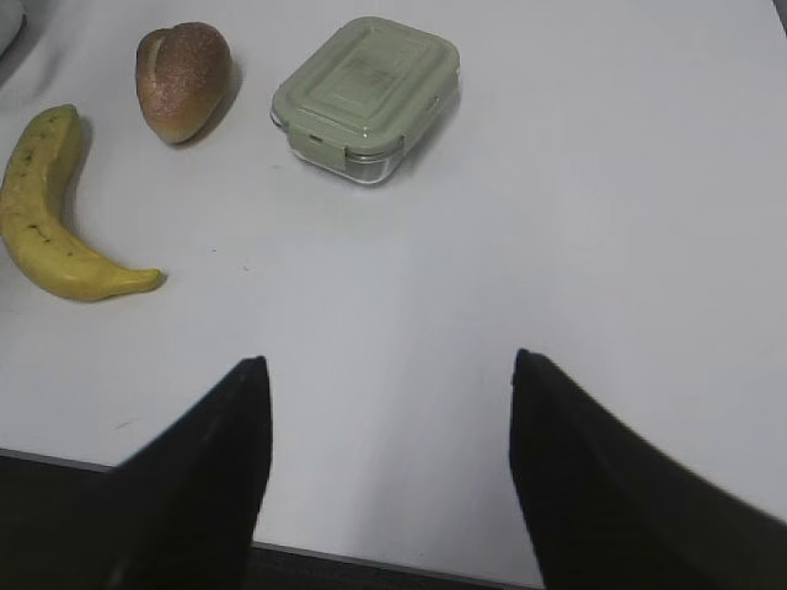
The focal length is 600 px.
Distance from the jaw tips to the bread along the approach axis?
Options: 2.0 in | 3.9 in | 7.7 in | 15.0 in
15.0 in

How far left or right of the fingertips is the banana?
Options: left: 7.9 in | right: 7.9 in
left: 7.9 in

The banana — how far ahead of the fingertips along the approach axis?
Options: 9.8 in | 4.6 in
9.8 in

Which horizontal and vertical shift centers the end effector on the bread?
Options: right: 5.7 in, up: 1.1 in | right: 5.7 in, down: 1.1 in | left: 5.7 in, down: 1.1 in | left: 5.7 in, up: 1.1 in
left: 5.7 in, up: 1.1 in

